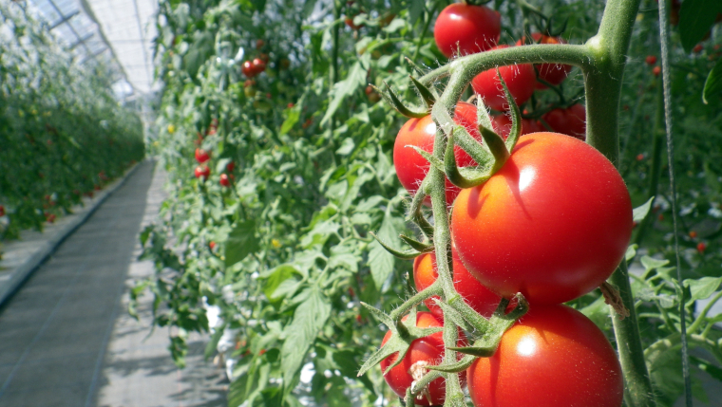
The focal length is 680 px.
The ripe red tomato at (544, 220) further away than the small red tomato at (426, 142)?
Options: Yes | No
No
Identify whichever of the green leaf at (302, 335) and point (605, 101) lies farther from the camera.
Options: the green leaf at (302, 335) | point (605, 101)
the green leaf at (302, 335)
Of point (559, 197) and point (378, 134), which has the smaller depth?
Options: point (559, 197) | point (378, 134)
point (559, 197)
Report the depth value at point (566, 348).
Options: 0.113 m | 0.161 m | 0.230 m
0.230 m
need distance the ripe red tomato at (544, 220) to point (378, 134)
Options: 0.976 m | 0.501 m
0.501 m
